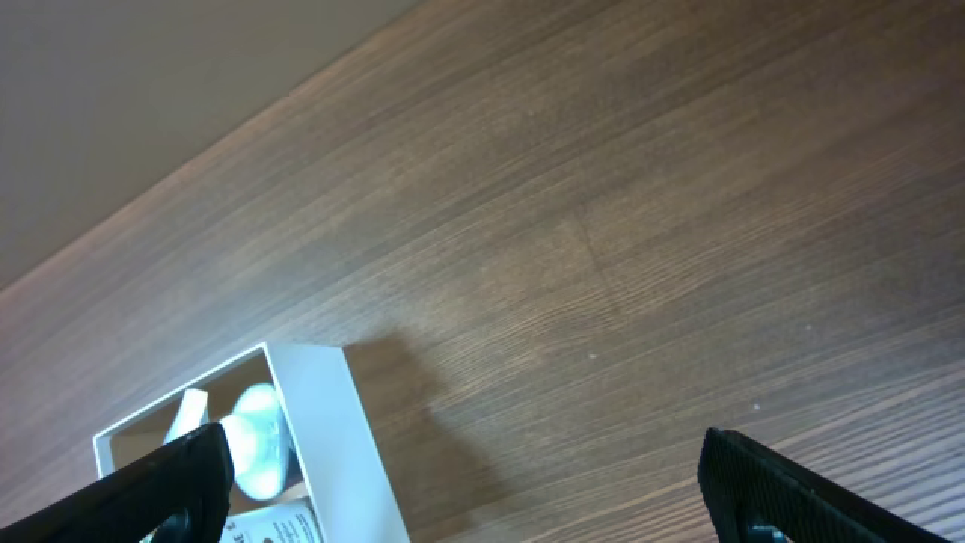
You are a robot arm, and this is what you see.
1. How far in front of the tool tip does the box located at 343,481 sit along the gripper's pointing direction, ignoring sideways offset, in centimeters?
approx. 19.3cm
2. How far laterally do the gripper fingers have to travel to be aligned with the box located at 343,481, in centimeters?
left by 10.2cm
